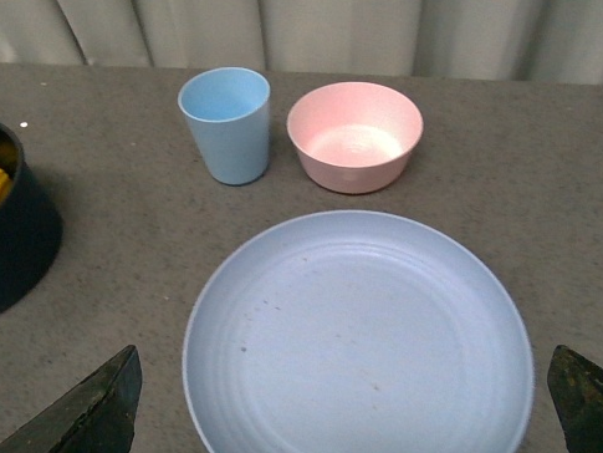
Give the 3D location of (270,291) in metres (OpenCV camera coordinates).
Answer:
(-0.024, 0.050, 0.373)

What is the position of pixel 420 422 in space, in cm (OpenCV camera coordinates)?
(7.5, 12.3, 30.6)

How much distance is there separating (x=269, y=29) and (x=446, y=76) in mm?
212

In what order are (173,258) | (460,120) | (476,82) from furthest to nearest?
1. (476,82)
2. (460,120)
3. (173,258)

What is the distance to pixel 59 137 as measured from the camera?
529mm

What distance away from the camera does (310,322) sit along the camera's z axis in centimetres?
35.5

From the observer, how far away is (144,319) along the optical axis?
1.230 ft

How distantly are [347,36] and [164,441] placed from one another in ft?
1.431

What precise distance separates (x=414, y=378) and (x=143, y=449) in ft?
0.599

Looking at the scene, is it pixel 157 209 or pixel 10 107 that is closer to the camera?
pixel 157 209

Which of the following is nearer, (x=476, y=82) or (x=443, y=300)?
(x=443, y=300)

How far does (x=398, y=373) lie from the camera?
0.327m

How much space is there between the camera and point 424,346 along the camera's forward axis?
0.339 meters

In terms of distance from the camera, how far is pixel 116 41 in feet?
1.934

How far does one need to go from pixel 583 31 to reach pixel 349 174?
0.322 m

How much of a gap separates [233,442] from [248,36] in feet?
1.434

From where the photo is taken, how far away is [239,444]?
0.968 ft

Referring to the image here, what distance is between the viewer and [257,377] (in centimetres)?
33.0

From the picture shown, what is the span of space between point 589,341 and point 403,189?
19.0cm

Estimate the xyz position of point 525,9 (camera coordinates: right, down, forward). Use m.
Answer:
(0.226, -0.219, 0.509)

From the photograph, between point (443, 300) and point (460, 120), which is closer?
point (443, 300)

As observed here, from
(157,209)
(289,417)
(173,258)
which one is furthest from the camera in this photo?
(157,209)

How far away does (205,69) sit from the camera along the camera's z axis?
23.39 inches
